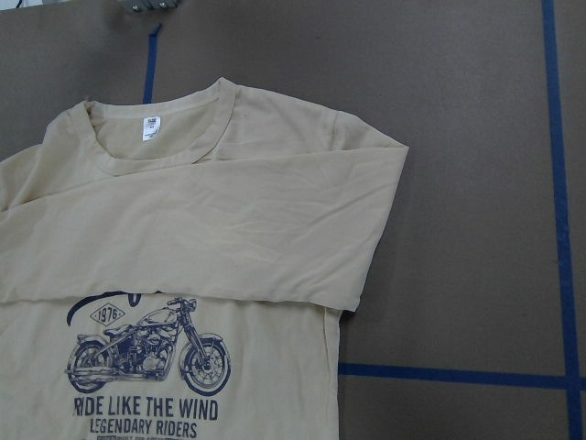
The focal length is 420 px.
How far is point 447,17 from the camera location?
1.340 feet

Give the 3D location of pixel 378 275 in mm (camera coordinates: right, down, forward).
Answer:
(75, 51, 378)

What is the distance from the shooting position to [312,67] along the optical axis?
1.406ft

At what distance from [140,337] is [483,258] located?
1.066ft

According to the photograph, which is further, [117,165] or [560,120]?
[117,165]

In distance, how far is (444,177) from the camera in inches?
15.05

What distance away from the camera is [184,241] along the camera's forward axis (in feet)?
1.374

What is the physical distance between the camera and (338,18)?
43.2 centimetres

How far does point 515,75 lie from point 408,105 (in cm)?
9.8

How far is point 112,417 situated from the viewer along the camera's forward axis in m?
0.400

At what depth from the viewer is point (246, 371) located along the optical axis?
0.382m

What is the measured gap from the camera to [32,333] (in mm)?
434

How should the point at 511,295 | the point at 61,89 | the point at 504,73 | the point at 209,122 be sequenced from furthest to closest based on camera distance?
1. the point at 61,89
2. the point at 209,122
3. the point at 504,73
4. the point at 511,295

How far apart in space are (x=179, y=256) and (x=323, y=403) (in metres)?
0.192

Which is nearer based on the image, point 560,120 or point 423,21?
point 560,120

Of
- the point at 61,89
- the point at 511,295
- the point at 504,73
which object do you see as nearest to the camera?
the point at 511,295

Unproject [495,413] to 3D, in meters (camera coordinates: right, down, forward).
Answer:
(0.162, 0.157, 0.339)

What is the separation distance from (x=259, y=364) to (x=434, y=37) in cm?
34.9

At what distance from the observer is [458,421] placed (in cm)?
34.3

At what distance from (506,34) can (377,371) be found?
1.081 feet

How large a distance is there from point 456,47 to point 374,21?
8.5cm

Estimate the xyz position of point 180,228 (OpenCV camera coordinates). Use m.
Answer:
(-0.113, 0.010, 0.423)

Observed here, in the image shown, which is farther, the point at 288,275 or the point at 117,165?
the point at 117,165
